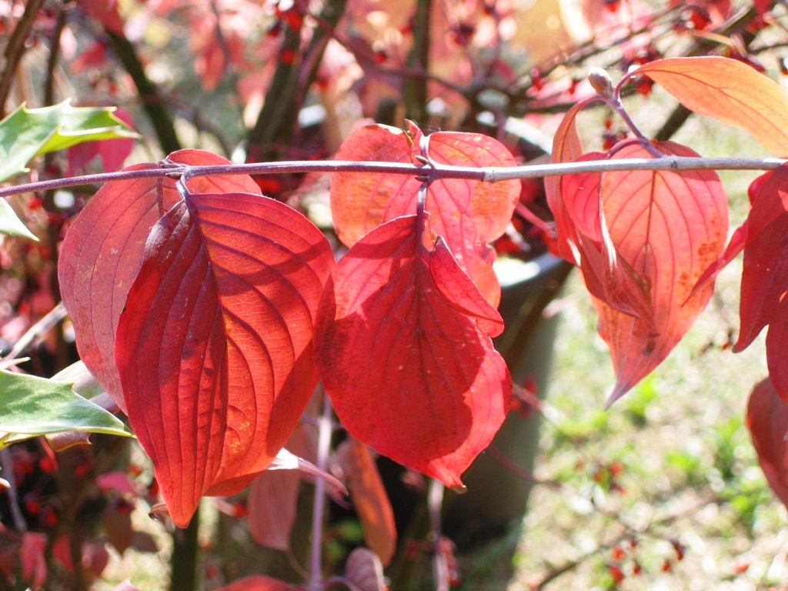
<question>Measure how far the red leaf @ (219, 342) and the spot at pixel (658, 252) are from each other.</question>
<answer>12.9 cm</answer>
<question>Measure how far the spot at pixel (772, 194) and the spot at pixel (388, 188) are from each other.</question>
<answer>10.4 cm</answer>
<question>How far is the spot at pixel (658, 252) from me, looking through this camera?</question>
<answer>35.6 cm</answer>
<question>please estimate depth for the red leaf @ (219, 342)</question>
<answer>32.1 cm</answer>
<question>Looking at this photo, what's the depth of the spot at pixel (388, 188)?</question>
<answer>34.9 cm</answer>
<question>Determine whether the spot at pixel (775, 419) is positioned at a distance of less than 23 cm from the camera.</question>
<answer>No</answer>
